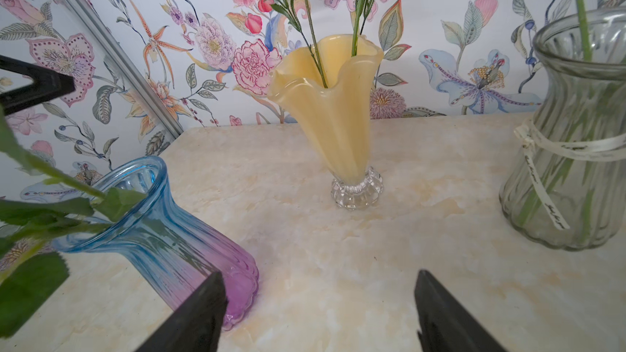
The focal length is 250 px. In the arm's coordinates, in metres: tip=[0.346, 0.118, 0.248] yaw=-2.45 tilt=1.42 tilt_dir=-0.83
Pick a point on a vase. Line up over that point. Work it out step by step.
Vase: pixel (602, 94)
Going straight down, the gripper lands: below the picture
Offset right in the picture ≈ 0.210 m
Offset up in the picture ≈ 0.126 m
Picture right, in the arm's axes = (cos(yaw), sin(yaw)) = (cos(-2.45), sin(-2.45)) = (-0.770, -0.638)
Picture up, in the arm's axes = (-sin(yaw), cos(yaw)) = (0.638, -0.770)
Move = offset right * picture right + offset up * picture up = 0.210 * (-0.770, -0.638) + 0.126 * (0.638, -0.770) = (-0.081, -0.231) m
Target = tip + move = (0.346, 0.118) + (-0.081, -0.231) = (0.265, -0.113) m
Distance to move = sqrt((-0.081)^2 + (-0.231)^2) = 0.245 m
Lined up to begin with (within 0.02 m)? 0.245 >= 0.02, so no
